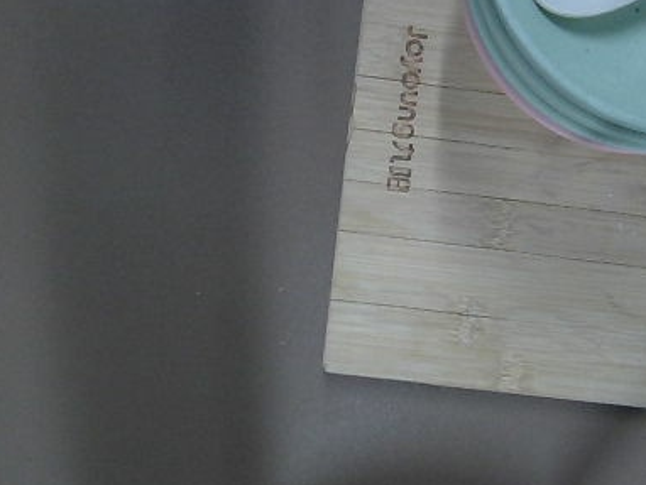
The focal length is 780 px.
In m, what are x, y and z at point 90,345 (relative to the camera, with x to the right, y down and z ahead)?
(-0.106, 0.047, 0.371)

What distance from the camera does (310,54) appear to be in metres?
0.349

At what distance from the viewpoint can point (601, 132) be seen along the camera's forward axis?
0.785ft

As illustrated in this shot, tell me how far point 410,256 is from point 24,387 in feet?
0.617

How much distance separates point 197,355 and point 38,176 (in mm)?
107

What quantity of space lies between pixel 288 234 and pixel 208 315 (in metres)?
0.052

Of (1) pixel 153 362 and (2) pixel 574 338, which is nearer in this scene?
(2) pixel 574 338

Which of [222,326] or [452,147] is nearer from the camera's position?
[452,147]

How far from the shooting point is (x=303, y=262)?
1.177 ft

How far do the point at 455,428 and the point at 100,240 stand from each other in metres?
0.184

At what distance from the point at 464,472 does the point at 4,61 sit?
0.916 ft

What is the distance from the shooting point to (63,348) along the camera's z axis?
14.64 inches

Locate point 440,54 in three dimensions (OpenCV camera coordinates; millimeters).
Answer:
(50, -80, 329)

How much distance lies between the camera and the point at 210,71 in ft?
1.159

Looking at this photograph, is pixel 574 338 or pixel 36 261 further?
pixel 36 261

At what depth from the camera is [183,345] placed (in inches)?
14.47

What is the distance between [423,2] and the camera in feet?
1.073

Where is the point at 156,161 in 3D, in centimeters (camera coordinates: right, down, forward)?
(-7.4, -3.6, 35.9)

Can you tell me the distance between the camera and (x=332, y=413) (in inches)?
14.39

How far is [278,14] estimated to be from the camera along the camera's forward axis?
34.8 cm

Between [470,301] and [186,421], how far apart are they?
143mm
